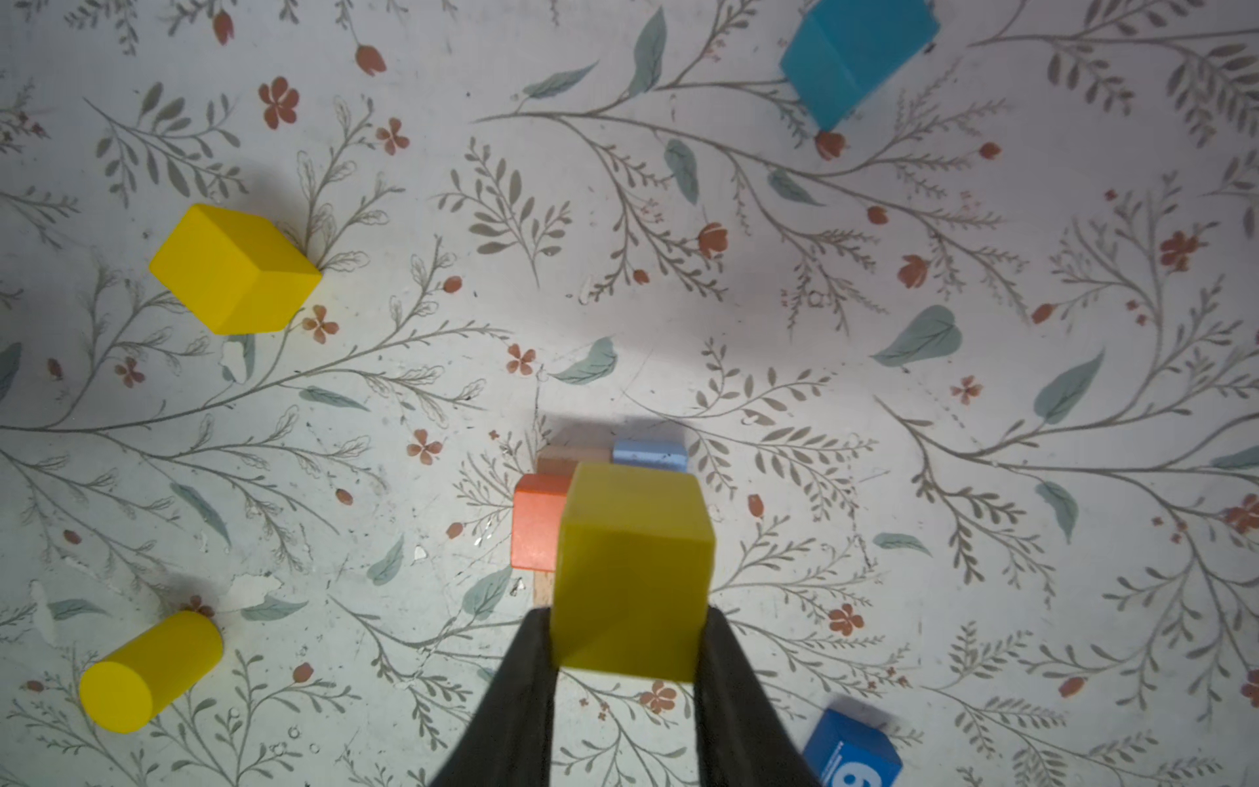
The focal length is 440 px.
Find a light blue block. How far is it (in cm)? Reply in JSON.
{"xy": [658, 454], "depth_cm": 16.7}
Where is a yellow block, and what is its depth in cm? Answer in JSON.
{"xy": [229, 263], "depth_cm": 14.8}
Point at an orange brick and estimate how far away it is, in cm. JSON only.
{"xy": [539, 498], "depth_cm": 15.5}
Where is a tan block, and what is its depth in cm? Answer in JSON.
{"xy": [557, 457], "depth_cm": 17.0}
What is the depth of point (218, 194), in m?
0.175
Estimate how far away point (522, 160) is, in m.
0.168
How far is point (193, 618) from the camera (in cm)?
19.7
